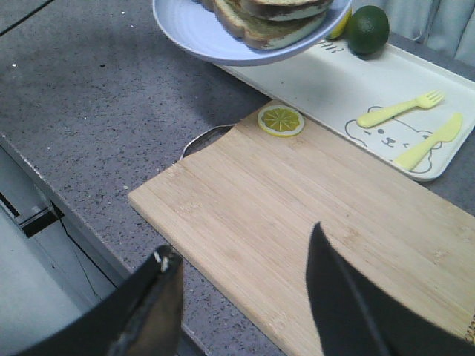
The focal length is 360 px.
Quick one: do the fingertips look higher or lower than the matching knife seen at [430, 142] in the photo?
Lower.
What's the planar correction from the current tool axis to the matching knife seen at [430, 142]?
Right 24.4 cm, then down 6.2 cm.
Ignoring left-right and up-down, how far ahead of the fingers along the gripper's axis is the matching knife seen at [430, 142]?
Roughly 35.9 cm.
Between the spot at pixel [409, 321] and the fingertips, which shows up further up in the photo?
The fingertips.
